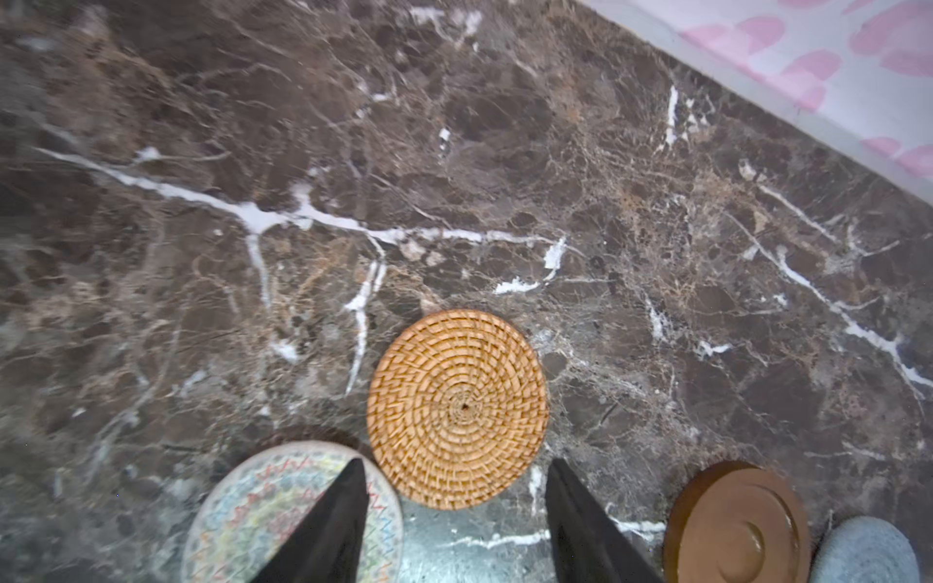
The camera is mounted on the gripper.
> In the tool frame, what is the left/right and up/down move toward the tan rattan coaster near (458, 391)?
0.2 centimetres to the right; 4.6 centimetres down
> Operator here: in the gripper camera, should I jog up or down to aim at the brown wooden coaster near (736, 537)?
Down
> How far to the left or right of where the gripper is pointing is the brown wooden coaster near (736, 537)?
19.0 centimetres to the right
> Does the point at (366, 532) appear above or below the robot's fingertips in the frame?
Below
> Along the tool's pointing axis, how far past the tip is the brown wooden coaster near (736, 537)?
Around 6.3 centimetres
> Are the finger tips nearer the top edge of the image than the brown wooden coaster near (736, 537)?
Yes
